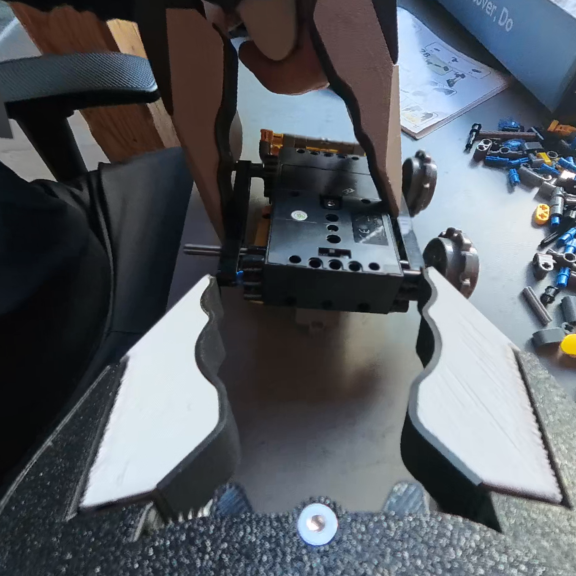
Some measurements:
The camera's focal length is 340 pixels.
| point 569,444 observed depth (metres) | 0.061 |
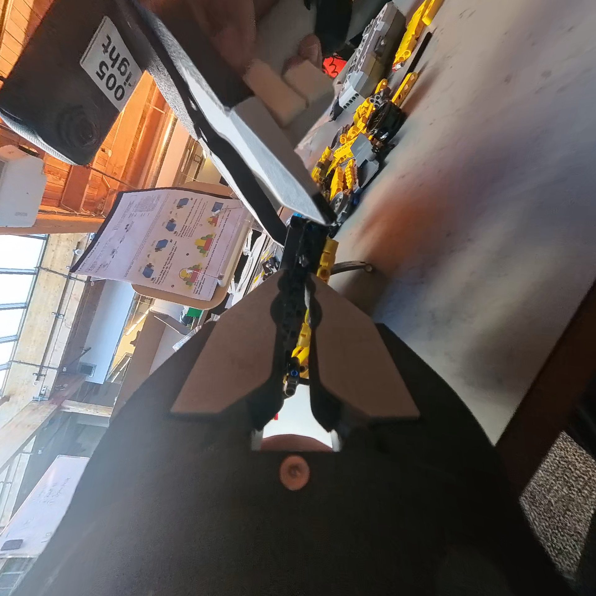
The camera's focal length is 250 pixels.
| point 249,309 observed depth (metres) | 0.101 |
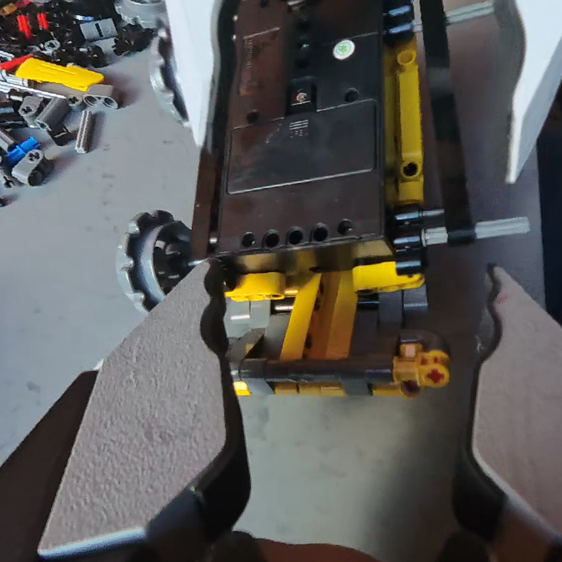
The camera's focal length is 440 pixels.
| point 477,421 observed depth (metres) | 0.071 |
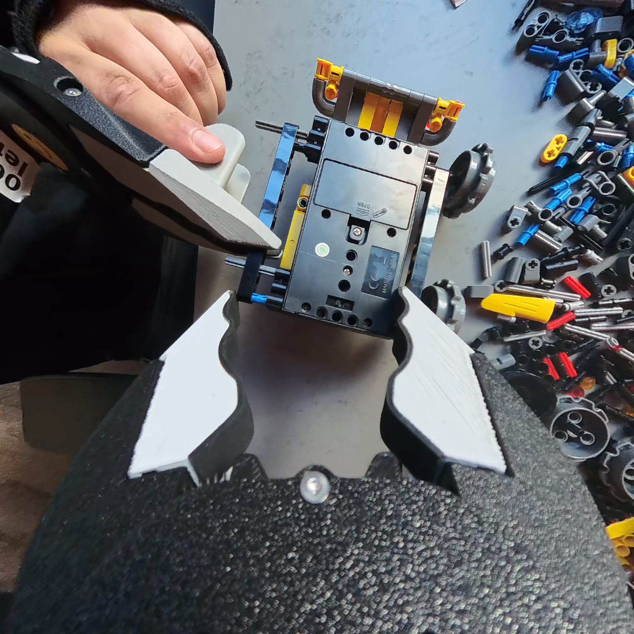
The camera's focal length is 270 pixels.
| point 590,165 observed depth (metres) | 0.156 |
